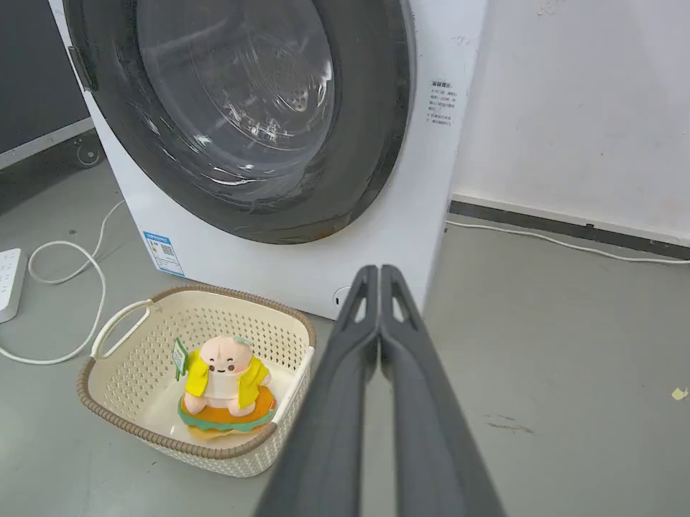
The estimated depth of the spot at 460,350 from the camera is 701 mm.
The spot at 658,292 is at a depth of 807 mm.
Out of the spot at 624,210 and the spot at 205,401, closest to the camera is the spot at 205,401.
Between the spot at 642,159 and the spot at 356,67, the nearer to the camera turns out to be the spot at 356,67.
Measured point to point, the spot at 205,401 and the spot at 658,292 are 1031 mm apart.
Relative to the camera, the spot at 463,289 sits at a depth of 829 mm.
